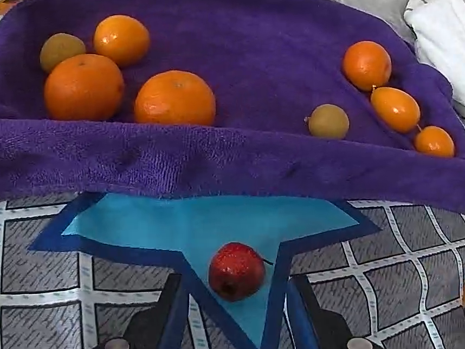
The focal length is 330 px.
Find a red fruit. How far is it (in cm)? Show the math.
Pixel: (236, 271)
Opposite edges: (216, 293), (255, 251)
Size in pixels = sqrt((255 - 216)**2 + (293 - 251)**2) = 57 px
Physical size ~ 2.4 cm
Distance = focal length * physical size / size in pixels = 330 * 2.4 / 57 = 13.9 cm
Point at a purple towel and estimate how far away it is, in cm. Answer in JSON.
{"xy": [221, 159], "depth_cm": 14.1}
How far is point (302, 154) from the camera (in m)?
0.15
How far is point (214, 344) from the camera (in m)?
0.12
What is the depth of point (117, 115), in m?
0.16
